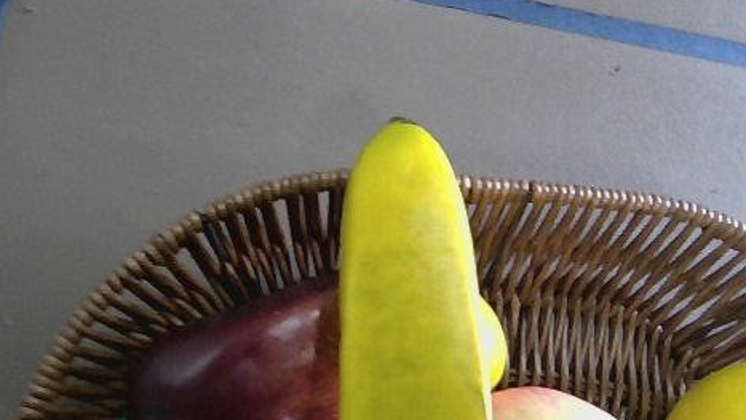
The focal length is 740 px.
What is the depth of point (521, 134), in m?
0.294
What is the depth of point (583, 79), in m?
0.300
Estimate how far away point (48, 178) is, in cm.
27.0
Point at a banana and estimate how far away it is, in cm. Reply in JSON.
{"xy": [416, 414], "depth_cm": 17.9}
